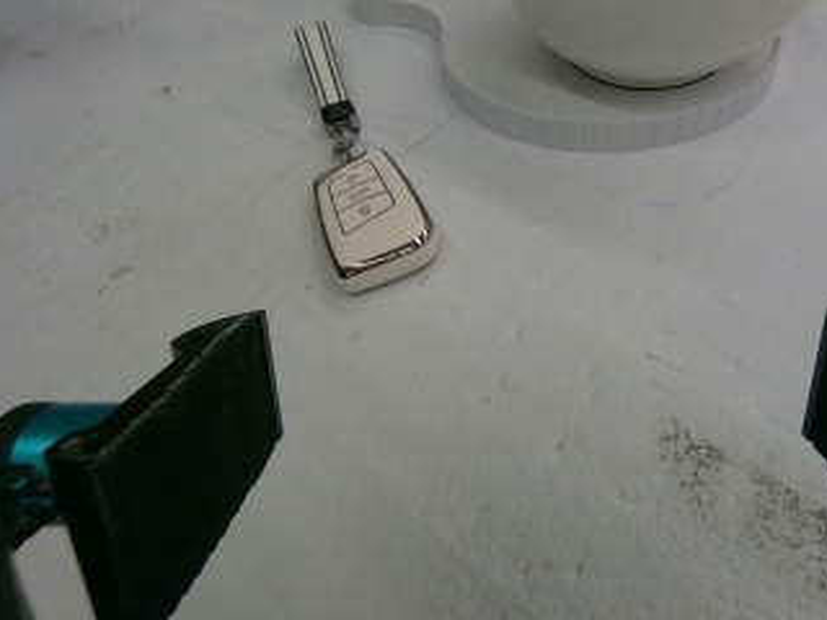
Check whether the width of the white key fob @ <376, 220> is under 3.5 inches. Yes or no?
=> Yes.
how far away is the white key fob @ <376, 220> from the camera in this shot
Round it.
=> 8 inches.
